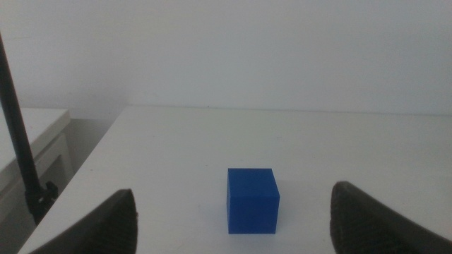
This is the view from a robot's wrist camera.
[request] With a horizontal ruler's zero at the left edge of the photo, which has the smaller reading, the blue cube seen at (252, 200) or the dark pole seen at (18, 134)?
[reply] the dark pole
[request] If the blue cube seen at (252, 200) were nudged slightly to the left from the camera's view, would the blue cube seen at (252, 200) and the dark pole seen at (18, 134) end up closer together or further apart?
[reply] closer together
